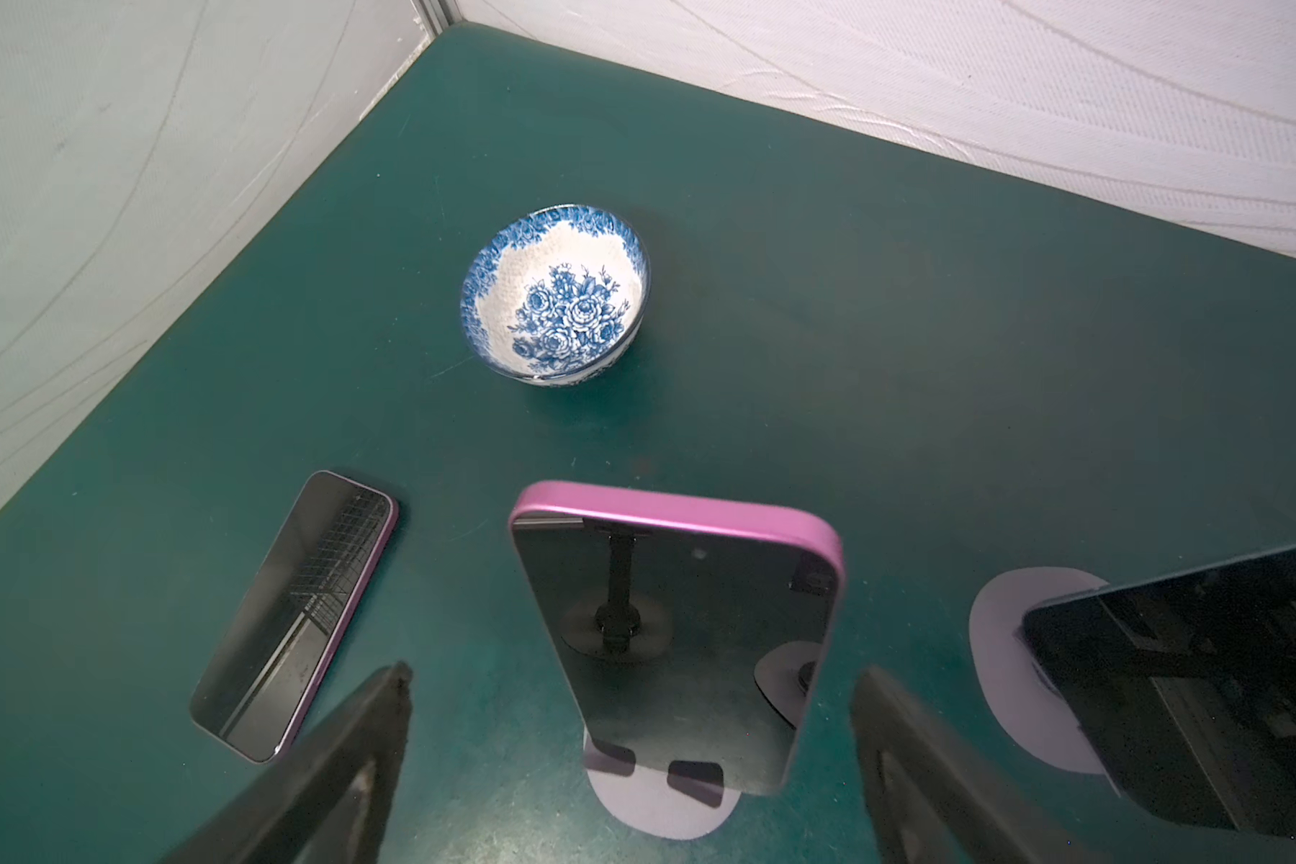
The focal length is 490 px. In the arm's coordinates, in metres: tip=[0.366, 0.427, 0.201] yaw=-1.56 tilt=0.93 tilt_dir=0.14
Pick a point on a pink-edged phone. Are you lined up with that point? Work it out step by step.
Pink-edged phone: pixel (677, 636)
Spot straight below the gripper: (651, 685)
Error right in the picture ≈ 0.009 m
Error up in the picture ≈ 0.010 m
Picture right, in the arm's axes = (cos(yaw), sin(yaw)) = (cos(-1.56), sin(-1.56)) = (0.011, -1.000)
Picture up, in the arm's axes = (-sin(yaw), cos(yaw)) = (1.000, 0.011)
Move = error right × picture right + error up × picture up = 0.009 × (0.011, -1.000) + 0.010 × (1.000, 0.011) = (0.010, -0.009) m
New position = tip + move = (0.366, 0.427) + (0.010, -0.009) = (0.376, 0.418) m
Length of the move = √(0.010² + (-0.009)²) = 0.013 m
Lined up (within 0.02 m)? 0.013 < 0.02, so yes
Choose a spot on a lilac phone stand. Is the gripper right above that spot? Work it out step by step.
Lilac phone stand: pixel (661, 812)
Spot straight below the gripper: (651, 685)
Error right in the picture ≈ -0.013 m, ignoring height (the point only appears right of the landing spot because of the viewpoint)
Error up in the picture ≈ -0.056 m
Picture right, in the arm's axes = (cos(yaw), sin(yaw)) = (cos(-1.56), sin(-1.56)) = (0.011, -1.000)
Picture up, in the arm's axes = (-sin(yaw), cos(yaw)) = (1.000, 0.011)
Move = error right × picture right + error up × picture up = -0.013 × (0.011, -1.000) + (-0.056) × (1.000, 0.011) = (-0.056, 0.012) m
New position = tip + move = (0.366, 0.427) + (-0.056, 0.012) = (0.310, 0.439) m
Length of the move = √((-0.056)² + 0.012²) = 0.057 m
Lined up (within 0.02 m)? 0.057 ≥ 0.02, so no
